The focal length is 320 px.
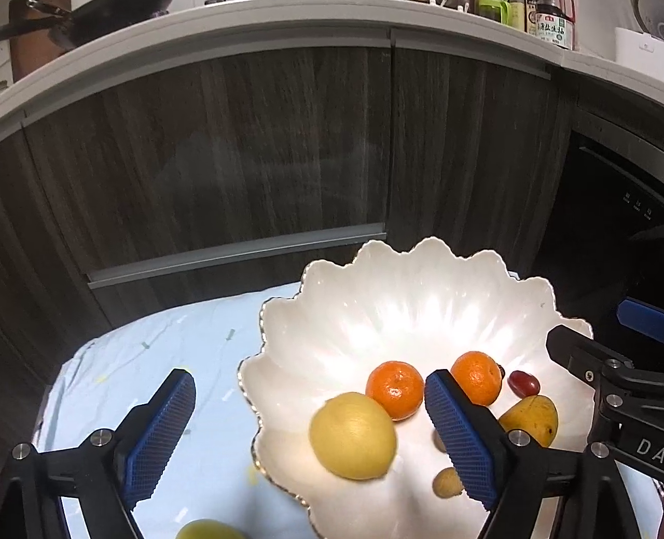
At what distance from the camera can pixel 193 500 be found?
174 mm

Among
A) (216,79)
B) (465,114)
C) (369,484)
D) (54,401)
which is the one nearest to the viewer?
(369,484)

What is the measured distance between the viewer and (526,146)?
0.53 m

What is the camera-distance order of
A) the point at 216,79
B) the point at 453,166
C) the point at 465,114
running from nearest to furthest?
the point at 216,79 < the point at 465,114 < the point at 453,166

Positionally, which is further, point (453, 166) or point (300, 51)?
point (453, 166)

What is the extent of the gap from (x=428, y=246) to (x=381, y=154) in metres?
0.25

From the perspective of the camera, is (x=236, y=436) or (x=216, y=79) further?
(x=216, y=79)

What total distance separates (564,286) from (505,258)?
173 millimetres

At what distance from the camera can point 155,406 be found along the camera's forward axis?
78 millimetres

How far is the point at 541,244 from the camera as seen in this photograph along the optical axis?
25.40 inches

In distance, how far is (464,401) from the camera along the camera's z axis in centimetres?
8.7

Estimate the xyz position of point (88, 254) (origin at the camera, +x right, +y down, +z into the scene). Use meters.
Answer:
(-0.439, -0.034, 0.459)

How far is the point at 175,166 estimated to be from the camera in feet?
1.39

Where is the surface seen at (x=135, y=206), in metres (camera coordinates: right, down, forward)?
(-0.313, -0.107, 0.438)

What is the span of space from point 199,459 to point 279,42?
487 millimetres

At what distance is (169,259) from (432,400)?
526 millimetres

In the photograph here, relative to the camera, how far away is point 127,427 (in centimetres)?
6.6

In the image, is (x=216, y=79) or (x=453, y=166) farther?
(x=453, y=166)

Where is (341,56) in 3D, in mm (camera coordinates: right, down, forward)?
(19, -305, 384)

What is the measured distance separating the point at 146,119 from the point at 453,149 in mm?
499

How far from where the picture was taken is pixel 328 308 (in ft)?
0.93

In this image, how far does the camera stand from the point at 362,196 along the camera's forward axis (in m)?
0.53

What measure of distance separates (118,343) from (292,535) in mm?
265
